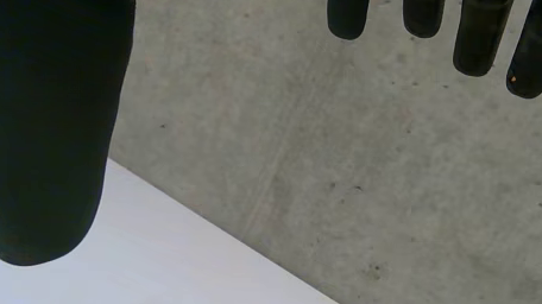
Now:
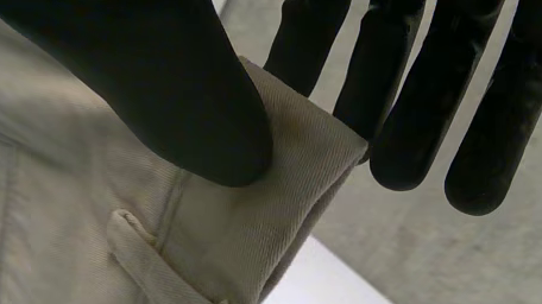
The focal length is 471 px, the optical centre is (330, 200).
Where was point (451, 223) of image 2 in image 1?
[326, 164]
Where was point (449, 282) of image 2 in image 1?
[334, 230]
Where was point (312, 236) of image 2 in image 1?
[180, 204]
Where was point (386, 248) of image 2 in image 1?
[263, 204]
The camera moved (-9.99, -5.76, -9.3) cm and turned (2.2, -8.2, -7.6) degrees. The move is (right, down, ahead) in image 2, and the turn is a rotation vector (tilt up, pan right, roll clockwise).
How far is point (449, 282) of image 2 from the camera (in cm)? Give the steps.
Match in image 1: (334, 230)
Lens distortion: small
Without the rotation = (334, 230) rotated by (-2.2, 8.2, 7.6) degrees = (397, 253)
Shift in x = 397 − 449 = -52 px
Pixels from centre = 397 − 330 = 67 px
Depth = (focal length × move right − pixels from centre × move ahead) ÷ shift = (471 × (-9.99) − 67 × (-9.3)) ÷ (-52) = (-4705.29 − (-623.1)) ÷ (-52) = -4082.19 ÷ (-52) = 78.5 cm
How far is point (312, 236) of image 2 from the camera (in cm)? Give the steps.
Match in image 1: (180, 204)
Lens distortion: small
Without the rotation = (180, 204) rotated by (-2.2, 8.2, 7.6) degrees = (251, 207)
Shift in x = 251 − 312 = -61 px
Pixels from centre = 251 − 330 = -79 px
Depth = (focal length × move right − pixels from centre × move ahead) ÷ shift = (471 × (-9.99) − (-79) × (-9.3)) ÷ (-61) = (-4705.29 − 734.7) ÷ (-61) = -5439.99 ÷ (-61) = 89.2 cm
